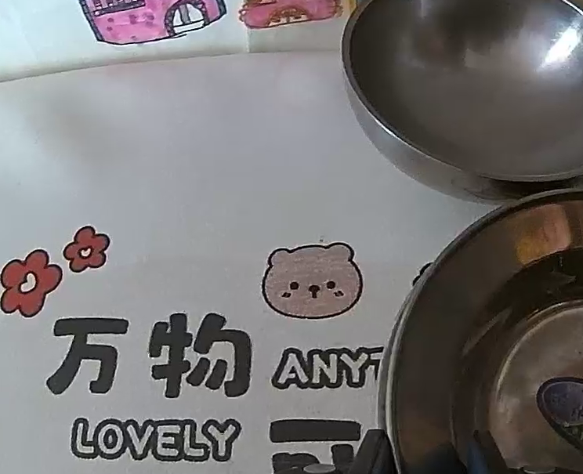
<question>Is the spot at (x=544, y=364) or is the steel bowl located at (x=487, y=71) the farther one from the camera?</question>
<answer>the steel bowl located at (x=487, y=71)</answer>
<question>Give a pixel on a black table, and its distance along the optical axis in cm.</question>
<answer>No black table in view, so I can't say.</answer>
<question>From where this photo was taken, how far away is the spot at (x=368, y=199)?</question>
<answer>25.1 centimeters</answer>
